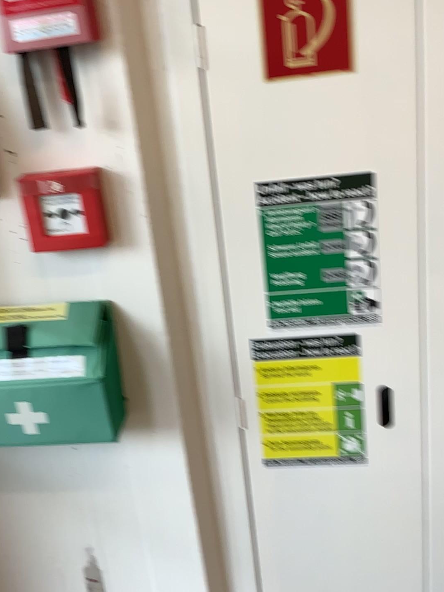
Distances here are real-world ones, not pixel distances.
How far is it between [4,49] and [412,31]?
65cm

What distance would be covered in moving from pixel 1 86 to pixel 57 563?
3.26ft

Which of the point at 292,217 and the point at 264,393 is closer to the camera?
the point at 292,217

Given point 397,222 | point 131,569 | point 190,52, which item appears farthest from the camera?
point 131,569

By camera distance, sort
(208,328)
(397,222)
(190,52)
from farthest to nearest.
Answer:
(208,328) > (397,222) > (190,52)

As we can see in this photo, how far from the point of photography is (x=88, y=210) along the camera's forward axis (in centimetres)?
111

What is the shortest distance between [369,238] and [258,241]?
0.20 metres

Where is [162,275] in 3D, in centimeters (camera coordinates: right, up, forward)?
(-11, 4, 119)

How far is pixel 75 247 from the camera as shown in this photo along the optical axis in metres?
1.15

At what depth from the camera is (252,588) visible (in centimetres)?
148

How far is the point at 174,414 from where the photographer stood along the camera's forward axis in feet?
4.20

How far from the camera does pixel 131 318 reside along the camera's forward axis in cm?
121

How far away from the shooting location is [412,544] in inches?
55.2

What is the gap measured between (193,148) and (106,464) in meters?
0.65

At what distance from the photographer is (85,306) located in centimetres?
118

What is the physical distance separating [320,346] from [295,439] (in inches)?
8.2

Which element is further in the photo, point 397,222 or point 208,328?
point 208,328

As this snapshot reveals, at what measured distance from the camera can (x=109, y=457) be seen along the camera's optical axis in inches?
52.3

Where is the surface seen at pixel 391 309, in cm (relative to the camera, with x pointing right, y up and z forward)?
(31, -2, 121)

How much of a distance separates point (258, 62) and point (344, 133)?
0.61 ft

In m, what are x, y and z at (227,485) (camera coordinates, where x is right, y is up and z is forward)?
(0.01, -0.39, 1.39)

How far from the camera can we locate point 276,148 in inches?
43.9

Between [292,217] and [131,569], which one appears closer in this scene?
[292,217]
